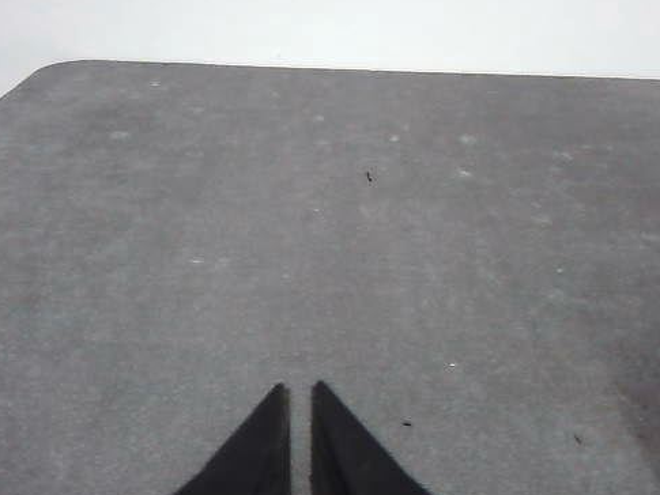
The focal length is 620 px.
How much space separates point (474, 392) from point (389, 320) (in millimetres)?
61

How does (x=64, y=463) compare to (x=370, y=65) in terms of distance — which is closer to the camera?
(x=64, y=463)

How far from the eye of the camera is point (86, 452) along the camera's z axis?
0.248m

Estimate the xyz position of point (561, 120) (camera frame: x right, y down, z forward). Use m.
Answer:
(0.219, -0.121, 0.602)

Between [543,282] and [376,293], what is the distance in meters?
0.101

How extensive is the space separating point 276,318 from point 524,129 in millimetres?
354

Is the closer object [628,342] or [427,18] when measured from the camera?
[628,342]

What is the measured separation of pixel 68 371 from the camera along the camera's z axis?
286 millimetres

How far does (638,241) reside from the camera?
1.367ft

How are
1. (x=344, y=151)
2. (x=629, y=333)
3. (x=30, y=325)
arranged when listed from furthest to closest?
(x=344, y=151)
(x=629, y=333)
(x=30, y=325)

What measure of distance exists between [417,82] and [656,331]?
16.65 inches

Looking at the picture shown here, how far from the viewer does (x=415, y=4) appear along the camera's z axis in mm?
676

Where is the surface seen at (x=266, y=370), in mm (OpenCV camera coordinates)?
(-31, 59, 294)

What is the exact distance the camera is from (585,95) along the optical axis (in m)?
0.669

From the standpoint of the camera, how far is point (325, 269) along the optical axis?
36.9 cm

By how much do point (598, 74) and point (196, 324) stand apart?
604mm

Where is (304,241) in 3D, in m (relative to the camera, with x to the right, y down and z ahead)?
(-0.017, -0.004, 0.395)

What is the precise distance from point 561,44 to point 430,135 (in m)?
0.258

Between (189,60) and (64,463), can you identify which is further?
(189,60)

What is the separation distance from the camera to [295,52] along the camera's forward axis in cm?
69.7

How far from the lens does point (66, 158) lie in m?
0.479

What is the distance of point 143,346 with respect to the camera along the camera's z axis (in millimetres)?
303

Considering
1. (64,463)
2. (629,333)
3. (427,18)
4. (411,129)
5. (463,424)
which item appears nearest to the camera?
(64,463)
